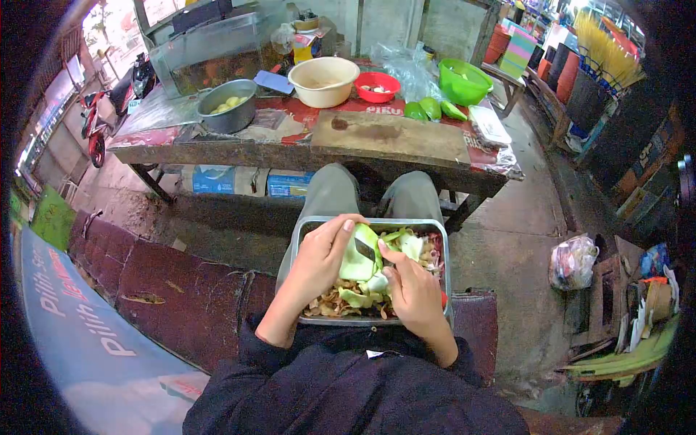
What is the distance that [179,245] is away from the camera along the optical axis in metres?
1.066

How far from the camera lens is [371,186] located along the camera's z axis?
653mm

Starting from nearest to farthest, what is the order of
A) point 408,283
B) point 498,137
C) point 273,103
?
point 408,283, point 498,137, point 273,103

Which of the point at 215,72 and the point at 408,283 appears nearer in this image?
the point at 408,283

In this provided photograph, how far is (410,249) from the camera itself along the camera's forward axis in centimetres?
43.3

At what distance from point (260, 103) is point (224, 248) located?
0.797 metres

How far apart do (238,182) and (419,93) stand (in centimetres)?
90.7

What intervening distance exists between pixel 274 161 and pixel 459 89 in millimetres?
706

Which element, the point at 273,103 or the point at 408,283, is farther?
the point at 273,103

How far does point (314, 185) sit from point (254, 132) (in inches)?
10.70

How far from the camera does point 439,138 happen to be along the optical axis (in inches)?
21.59

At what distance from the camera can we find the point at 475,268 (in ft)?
3.537

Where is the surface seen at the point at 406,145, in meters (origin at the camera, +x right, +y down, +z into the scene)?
(0.135, -0.167, 0.535)

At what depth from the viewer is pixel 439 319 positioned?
0.960ft

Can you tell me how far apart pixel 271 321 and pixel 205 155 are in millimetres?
672

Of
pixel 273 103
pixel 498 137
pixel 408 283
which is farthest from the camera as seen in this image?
pixel 273 103

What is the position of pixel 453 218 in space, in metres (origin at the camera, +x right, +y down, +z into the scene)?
(0.470, 0.028, 0.970)

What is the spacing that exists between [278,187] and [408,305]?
2.921 ft

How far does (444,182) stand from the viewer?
0.725 metres

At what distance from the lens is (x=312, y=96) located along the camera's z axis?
60.5 cm

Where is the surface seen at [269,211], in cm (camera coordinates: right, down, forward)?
(-41.2, -0.5, 105.0)

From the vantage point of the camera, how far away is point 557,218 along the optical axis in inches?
49.20
